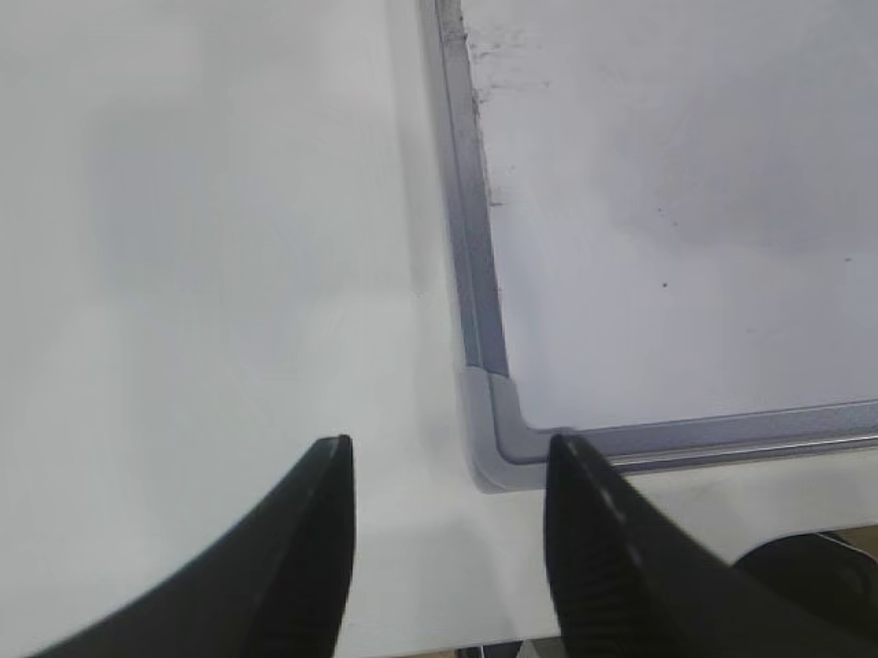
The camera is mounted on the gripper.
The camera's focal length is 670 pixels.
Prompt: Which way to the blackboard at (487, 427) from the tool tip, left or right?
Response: right

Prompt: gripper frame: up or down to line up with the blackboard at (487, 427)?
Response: down

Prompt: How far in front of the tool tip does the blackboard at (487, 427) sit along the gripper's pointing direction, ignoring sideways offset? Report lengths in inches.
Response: 5.0 in

